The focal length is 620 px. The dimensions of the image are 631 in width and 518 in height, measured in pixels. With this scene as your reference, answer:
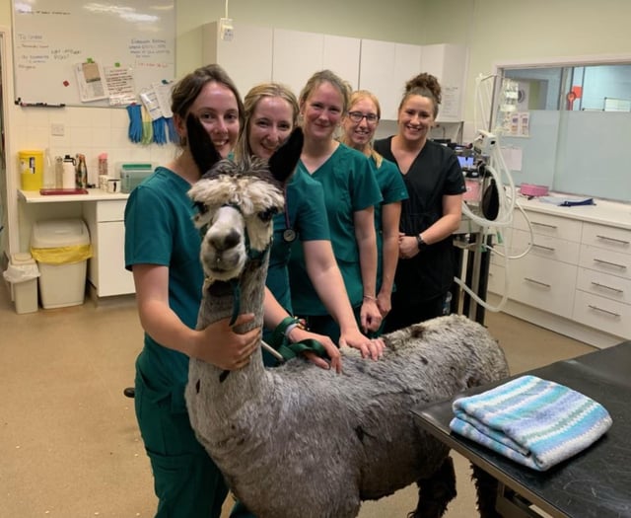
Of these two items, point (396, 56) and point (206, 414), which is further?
point (396, 56)

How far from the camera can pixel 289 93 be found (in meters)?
1.69

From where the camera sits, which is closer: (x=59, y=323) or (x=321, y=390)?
(x=321, y=390)

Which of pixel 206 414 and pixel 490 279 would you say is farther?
pixel 490 279

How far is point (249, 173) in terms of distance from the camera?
3.36 ft

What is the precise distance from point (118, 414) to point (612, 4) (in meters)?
4.32

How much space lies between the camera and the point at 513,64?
17.4 ft

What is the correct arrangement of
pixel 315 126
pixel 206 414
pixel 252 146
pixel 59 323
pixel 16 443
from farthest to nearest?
1. pixel 59 323
2. pixel 16 443
3. pixel 315 126
4. pixel 252 146
5. pixel 206 414

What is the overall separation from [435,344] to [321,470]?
1.55 feet

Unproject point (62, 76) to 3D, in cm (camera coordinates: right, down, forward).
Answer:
(-185, -133, 453)

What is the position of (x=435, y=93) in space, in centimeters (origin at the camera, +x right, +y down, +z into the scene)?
(52, -72, 269)

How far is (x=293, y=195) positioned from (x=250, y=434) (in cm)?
67

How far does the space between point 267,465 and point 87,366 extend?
8.62 feet

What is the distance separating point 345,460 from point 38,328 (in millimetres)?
3359

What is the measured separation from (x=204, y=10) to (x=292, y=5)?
0.83 meters

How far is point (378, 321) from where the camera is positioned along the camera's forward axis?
6.97ft

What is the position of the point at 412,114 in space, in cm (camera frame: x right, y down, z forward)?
(41, -60, 260)

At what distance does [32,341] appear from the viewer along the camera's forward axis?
12.8ft

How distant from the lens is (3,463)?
2596mm

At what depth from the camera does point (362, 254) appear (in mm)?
2166

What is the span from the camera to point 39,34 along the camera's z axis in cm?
438

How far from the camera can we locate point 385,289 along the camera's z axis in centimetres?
238

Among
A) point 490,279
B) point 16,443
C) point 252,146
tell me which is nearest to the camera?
point 252,146
